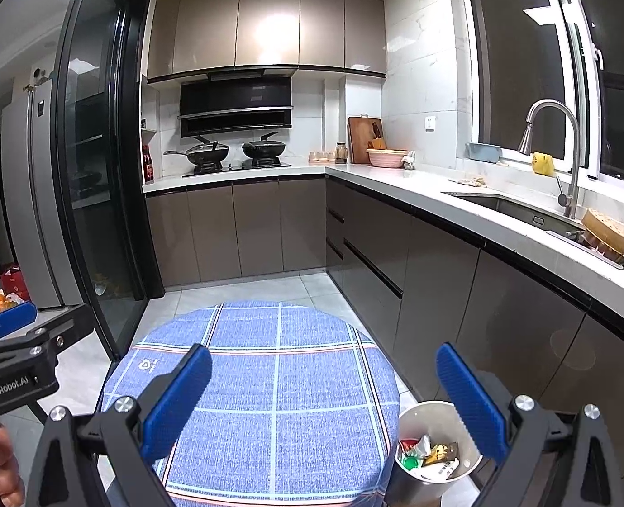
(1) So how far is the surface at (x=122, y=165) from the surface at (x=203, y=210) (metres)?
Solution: 0.65
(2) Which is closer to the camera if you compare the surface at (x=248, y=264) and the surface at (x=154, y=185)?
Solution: surface at (x=154, y=185)
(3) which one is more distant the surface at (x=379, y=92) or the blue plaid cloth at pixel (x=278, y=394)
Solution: surface at (x=379, y=92)
